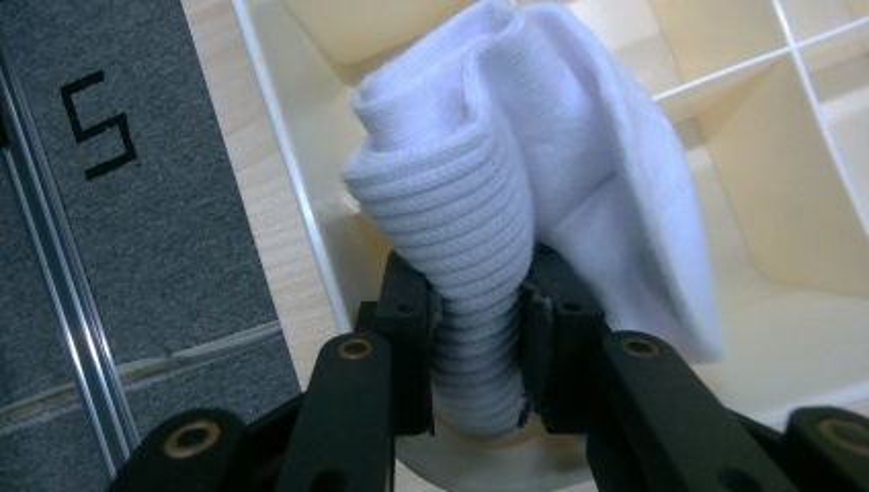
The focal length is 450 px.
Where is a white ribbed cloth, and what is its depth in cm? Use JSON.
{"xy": [513, 216], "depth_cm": 8.5}
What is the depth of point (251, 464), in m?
0.061
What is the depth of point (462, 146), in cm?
7.7
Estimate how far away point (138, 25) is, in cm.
85.6
